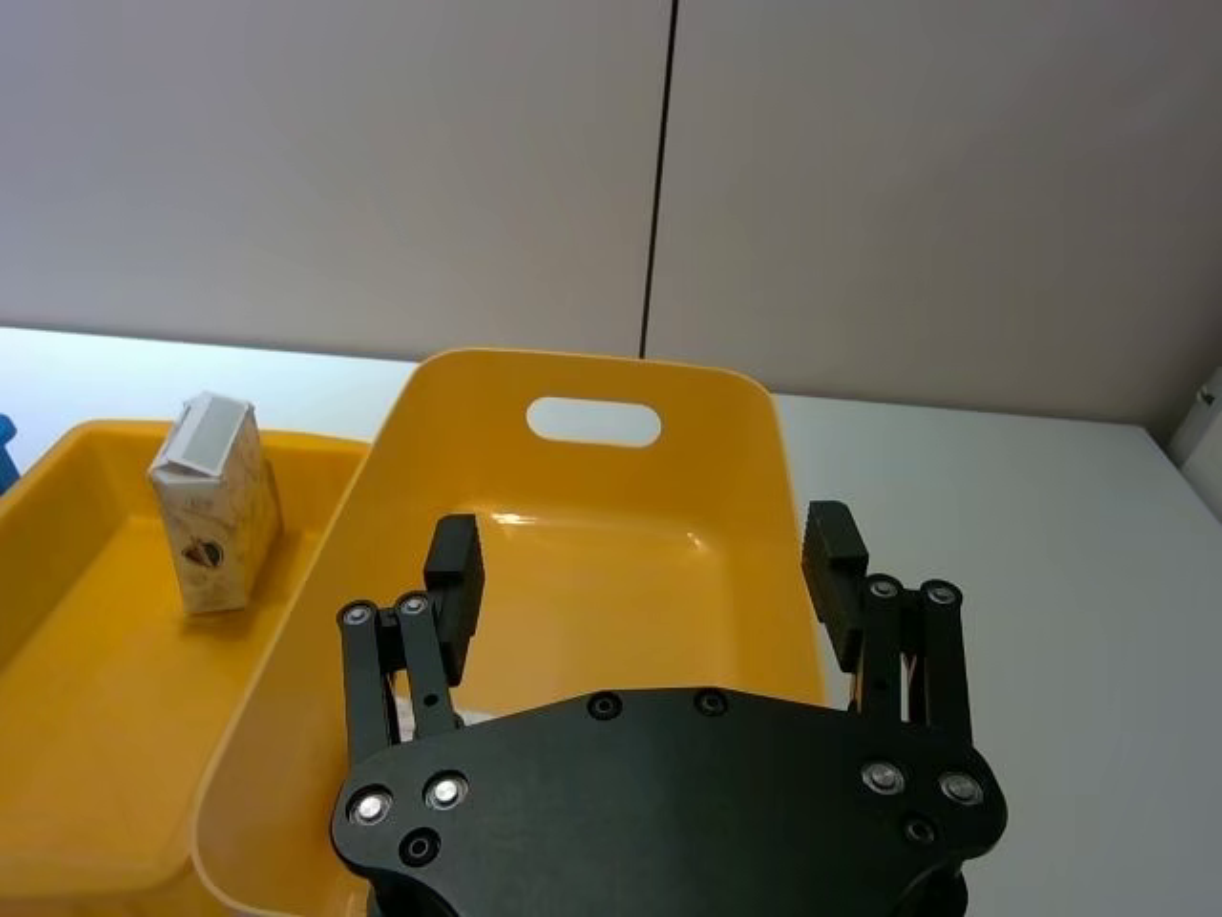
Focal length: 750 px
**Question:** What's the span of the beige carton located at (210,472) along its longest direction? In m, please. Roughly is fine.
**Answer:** Probably 0.11 m.

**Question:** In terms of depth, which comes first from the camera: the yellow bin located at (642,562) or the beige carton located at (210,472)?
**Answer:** The beige carton is closer to the camera.

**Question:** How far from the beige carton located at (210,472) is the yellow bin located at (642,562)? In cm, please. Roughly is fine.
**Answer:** approx 24 cm

